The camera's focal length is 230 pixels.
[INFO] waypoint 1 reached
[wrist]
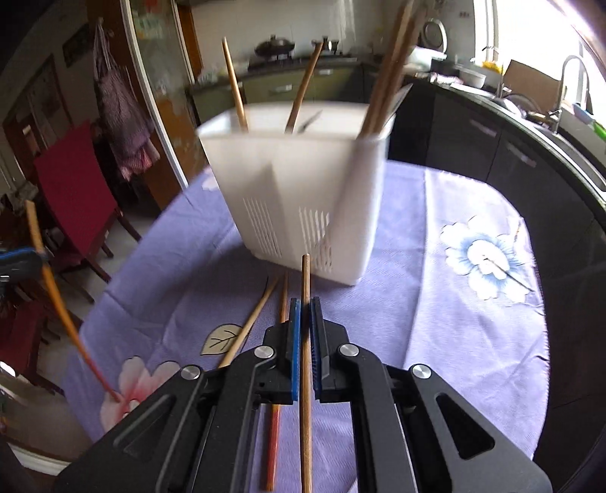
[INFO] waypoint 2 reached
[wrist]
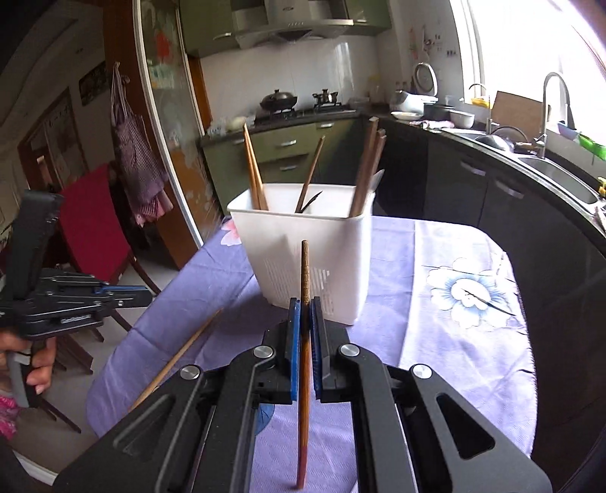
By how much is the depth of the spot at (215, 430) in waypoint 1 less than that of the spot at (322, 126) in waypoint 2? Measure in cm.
158.2 cm

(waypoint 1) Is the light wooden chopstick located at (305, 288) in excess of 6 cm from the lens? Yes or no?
yes

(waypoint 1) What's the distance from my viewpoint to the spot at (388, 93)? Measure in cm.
~8.9 cm

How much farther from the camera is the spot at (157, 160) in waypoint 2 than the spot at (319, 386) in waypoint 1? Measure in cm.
101.9 cm

